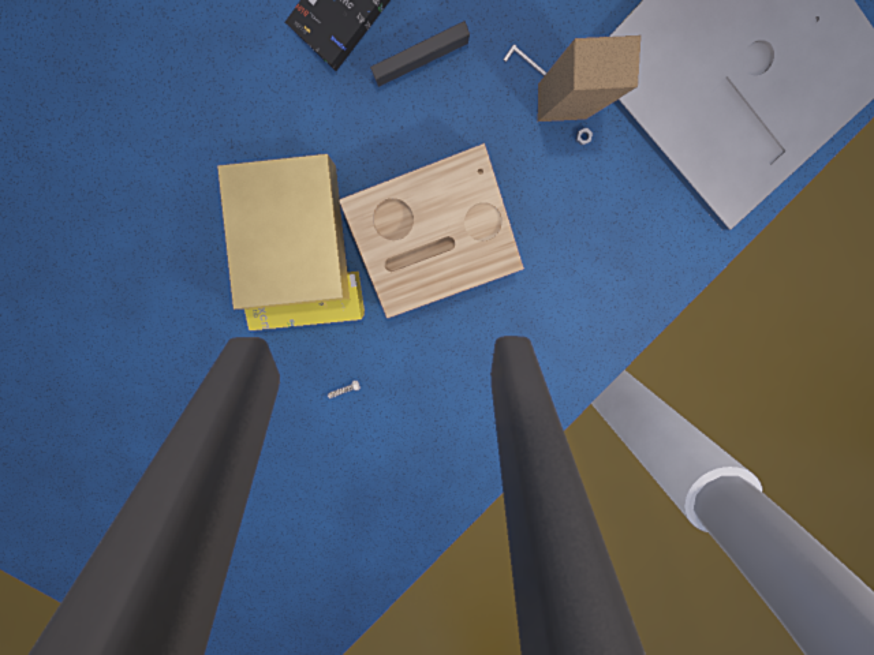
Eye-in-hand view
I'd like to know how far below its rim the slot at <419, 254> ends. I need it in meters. Approximately 0.014 m
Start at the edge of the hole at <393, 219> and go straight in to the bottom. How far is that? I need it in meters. Approximately 0.010 m
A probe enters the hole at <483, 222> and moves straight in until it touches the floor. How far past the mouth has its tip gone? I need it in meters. Approximately 0.004 m
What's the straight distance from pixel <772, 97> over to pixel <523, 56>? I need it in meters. Approximately 0.233 m
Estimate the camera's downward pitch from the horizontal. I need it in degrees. Approximately 75°
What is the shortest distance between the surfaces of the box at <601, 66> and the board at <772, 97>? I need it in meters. Approximately 0.005 m
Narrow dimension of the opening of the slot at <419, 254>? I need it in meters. Approximately 0.013 m
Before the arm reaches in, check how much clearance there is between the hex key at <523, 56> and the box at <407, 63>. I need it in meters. Approximately 0.035 m
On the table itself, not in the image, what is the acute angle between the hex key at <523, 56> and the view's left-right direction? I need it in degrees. Approximately 36°
